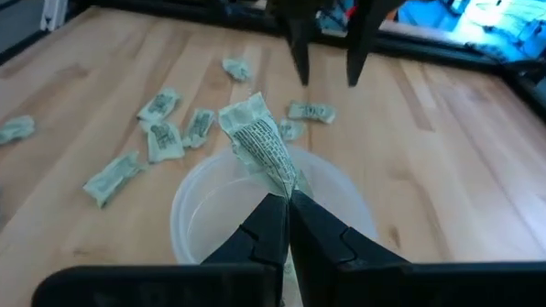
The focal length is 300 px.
What distance separates the surface at [12, 76] from the camera? (in mm) Format: JSON
=> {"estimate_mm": 332}
For the surface at [446, 72] and the surface at [264, 141], whose distance to the camera is larger? Format: JSON
=> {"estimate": "surface at [446, 72]"}
How do the surface at [8, 29] and the surface at [391, 293] compare, which is closer to the camera? Format: JSON
=> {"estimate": "surface at [391, 293]"}
Please compare the surface at [277, 43] and the surface at [72, 144] and say which is nearer to the camera. Format: JSON
=> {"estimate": "surface at [72, 144]"}
What's the 3D distance the surface at [8, 29] to the surface at [446, 72]? (in mm) Format: JSON
=> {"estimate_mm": 673}
